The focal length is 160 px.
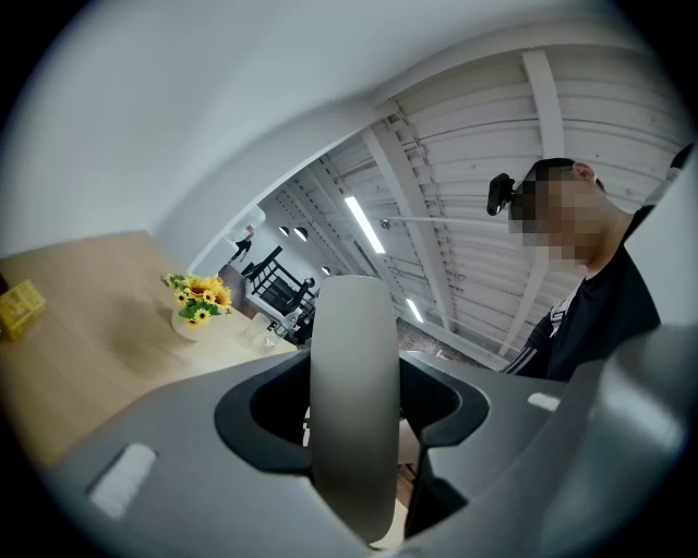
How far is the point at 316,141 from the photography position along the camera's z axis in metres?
0.994

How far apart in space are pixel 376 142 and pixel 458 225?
5.049ft

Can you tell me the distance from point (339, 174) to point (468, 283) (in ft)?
10.729

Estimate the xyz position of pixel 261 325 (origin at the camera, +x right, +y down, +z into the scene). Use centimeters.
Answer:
(-40.3, 22.4, 67.0)

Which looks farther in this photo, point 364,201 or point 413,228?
point 364,201

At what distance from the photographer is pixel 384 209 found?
2.921 metres

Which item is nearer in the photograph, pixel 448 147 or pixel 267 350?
pixel 267 350

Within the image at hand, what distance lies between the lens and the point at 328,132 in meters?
1.013

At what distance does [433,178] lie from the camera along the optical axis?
5.787 ft

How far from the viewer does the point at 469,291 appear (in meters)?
2.843

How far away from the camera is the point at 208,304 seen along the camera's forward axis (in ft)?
1.139

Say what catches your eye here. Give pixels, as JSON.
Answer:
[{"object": "handset", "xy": [351, 404]}]

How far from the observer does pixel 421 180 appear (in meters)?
1.915

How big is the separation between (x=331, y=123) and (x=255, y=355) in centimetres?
155.9

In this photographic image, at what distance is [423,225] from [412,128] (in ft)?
4.309

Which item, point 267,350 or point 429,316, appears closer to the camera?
point 267,350

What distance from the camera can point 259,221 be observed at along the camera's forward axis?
162.9 cm

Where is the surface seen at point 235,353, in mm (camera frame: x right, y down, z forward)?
(-396, 267, 464)
